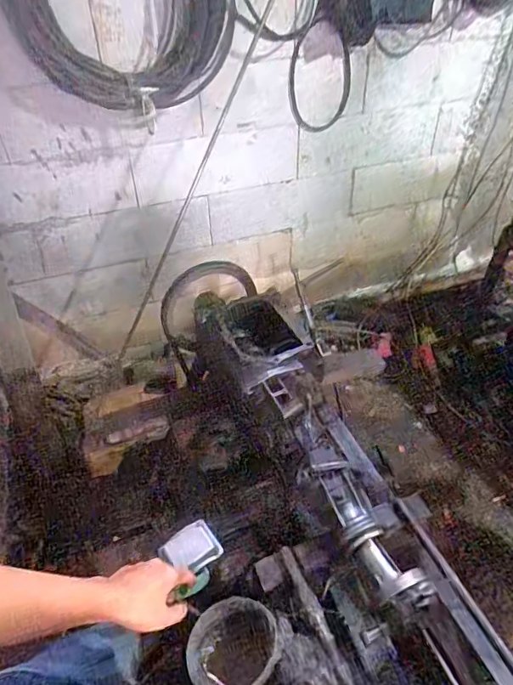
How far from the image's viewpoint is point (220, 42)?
1161mm

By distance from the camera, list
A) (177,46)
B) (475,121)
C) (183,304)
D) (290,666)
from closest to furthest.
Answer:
(290,666)
(183,304)
(177,46)
(475,121)

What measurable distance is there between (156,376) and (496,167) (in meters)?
1.621

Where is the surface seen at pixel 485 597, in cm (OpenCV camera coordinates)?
(63.3, 70.3, 130.8)

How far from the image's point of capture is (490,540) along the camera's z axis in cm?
140.8

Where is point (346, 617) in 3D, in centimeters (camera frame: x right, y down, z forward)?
(11.9, 36.2, 62.4)

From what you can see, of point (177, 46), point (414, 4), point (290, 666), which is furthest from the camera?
point (414, 4)

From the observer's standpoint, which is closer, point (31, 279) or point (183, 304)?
point (183, 304)

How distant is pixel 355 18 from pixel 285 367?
1.176m

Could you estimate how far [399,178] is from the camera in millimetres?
1874

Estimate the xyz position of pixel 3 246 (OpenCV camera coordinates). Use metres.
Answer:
(-0.823, -0.311, 1.541)

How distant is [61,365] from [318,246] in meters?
1.106

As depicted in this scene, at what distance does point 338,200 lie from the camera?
5.854ft

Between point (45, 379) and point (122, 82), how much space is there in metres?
1.110

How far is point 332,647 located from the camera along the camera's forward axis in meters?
0.614

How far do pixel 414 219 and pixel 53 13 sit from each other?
1.487 metres

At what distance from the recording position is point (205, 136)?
55.55 inches

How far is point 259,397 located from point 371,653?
16.17 inches

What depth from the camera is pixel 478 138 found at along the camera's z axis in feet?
6.148

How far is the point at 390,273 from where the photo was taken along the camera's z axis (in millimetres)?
2157

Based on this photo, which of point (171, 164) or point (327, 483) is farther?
point (171, 164)

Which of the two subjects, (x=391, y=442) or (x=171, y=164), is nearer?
(x=171, y=164)

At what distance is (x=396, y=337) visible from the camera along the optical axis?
2.048 m
